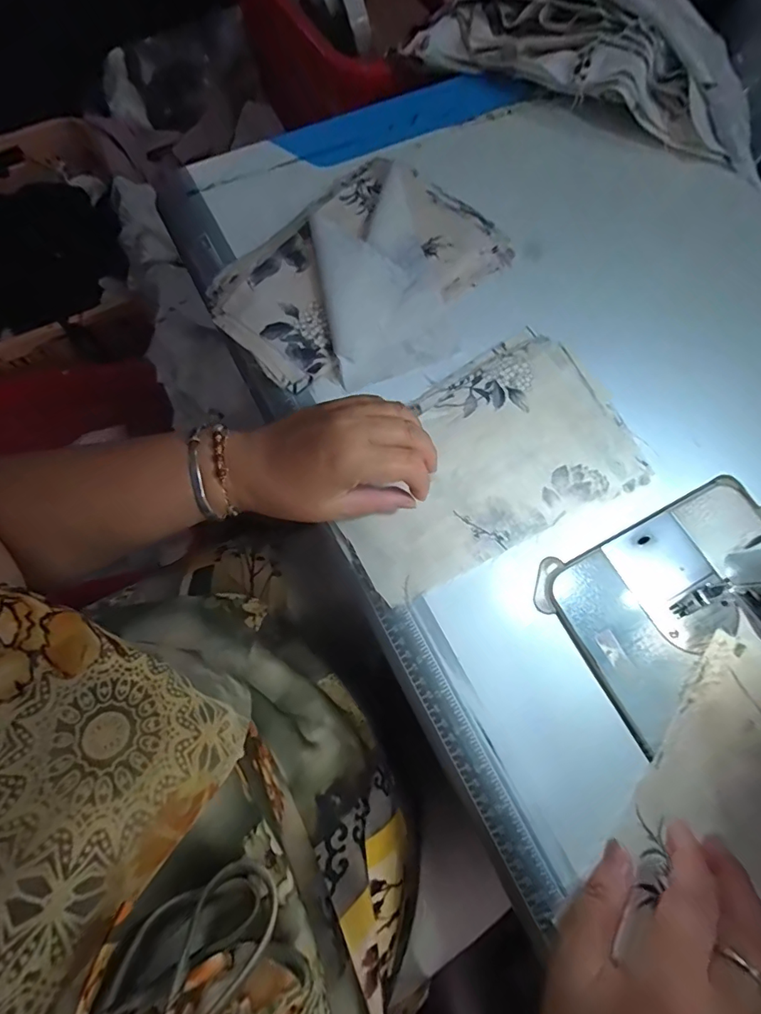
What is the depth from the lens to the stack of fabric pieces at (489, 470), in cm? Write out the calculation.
Edges: (345, 537), (600, 394)
Physical size across the line of sight: about 22.9 cm
Size in pixels = sqrt((600 - 345)^2 + (537 - 394)^2) = 292 px
Focal length: about 470 px
Distance from the camera = focal length * physical size / size in pixels = 470 * 22.9 / 292 = 36.9 cm
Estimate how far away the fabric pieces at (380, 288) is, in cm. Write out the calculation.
Edges: (262, 370), (474, 209)
Physical size across the line of sight: about 23.3 cm
Size in pixels = sqrt((474 - 262)^2 + (370 - 209)^2) = 266 px
Distance from the camera = focal length * physical size / size in pixels = 470 * 23.3 / 266 = 41.2 cm
